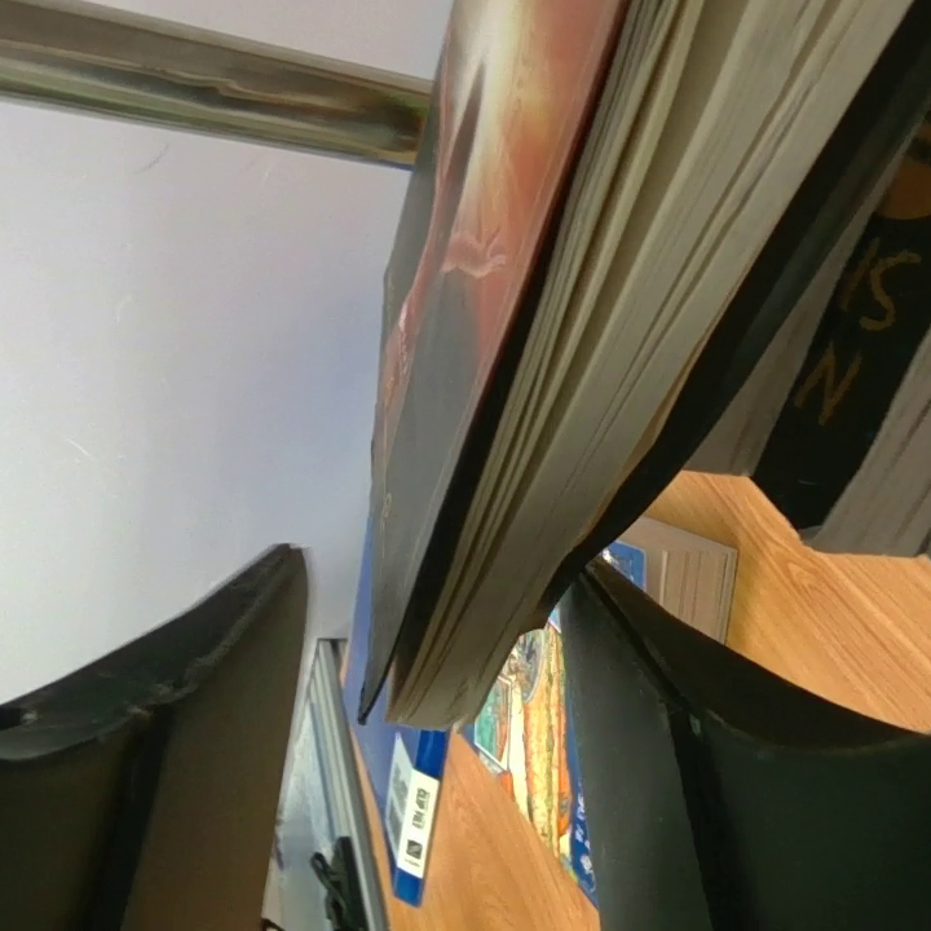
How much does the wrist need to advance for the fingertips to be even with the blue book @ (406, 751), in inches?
4.4 inches
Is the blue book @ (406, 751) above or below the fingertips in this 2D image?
below
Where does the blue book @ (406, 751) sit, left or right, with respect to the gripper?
left
